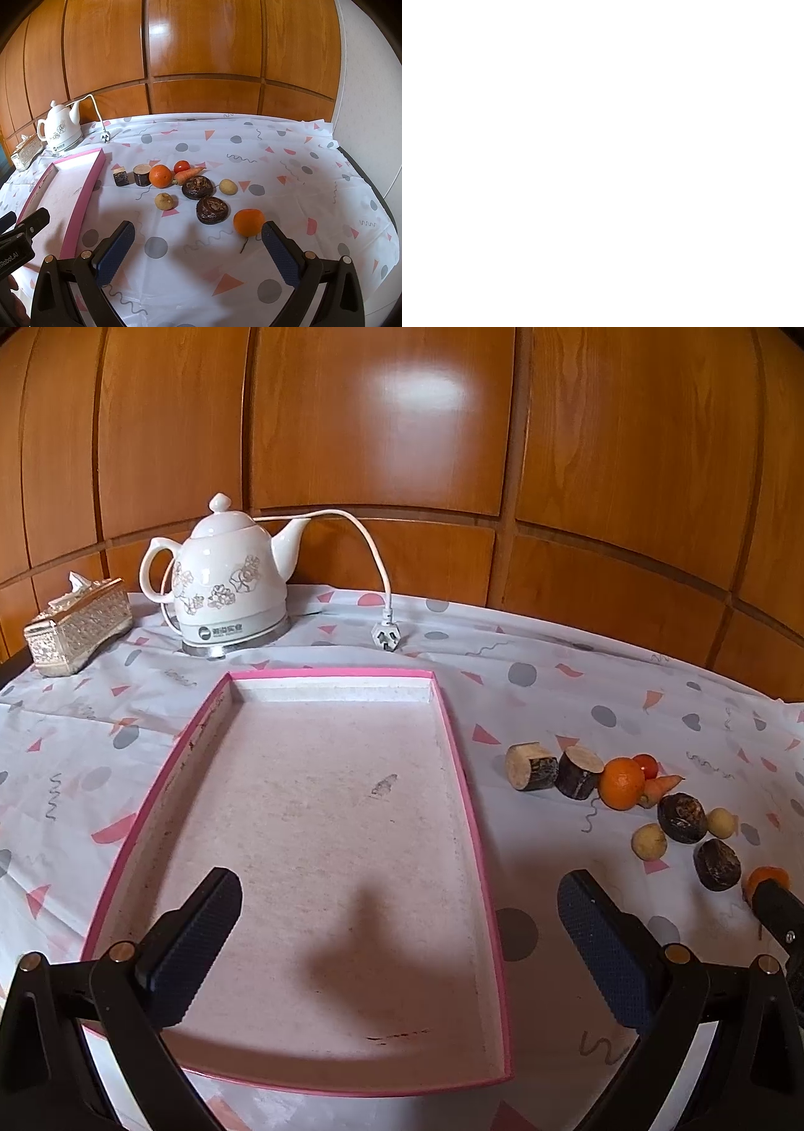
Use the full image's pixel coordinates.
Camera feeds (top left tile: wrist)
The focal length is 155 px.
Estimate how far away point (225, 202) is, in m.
0.232
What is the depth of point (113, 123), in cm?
46.2
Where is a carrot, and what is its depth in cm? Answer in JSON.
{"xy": [190, 174], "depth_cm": 26.4}
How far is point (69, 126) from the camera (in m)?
0.366
